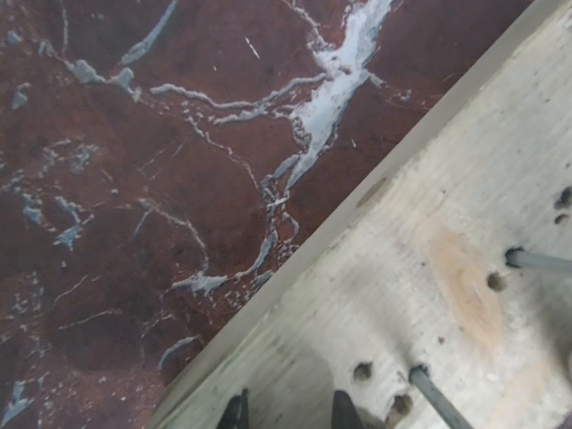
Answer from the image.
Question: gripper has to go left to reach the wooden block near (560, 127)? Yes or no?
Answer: No.

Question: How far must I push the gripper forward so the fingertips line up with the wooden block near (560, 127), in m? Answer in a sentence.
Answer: The remaining forward travel before the fingers are even with the wooden block near (560, 127) is 0.036 m.

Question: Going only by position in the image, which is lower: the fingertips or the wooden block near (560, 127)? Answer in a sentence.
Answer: The fingertips are lower in the image.

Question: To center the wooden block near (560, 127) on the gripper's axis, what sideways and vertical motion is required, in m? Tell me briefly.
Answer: Go 0.074 m to the right and 0.059 m up.

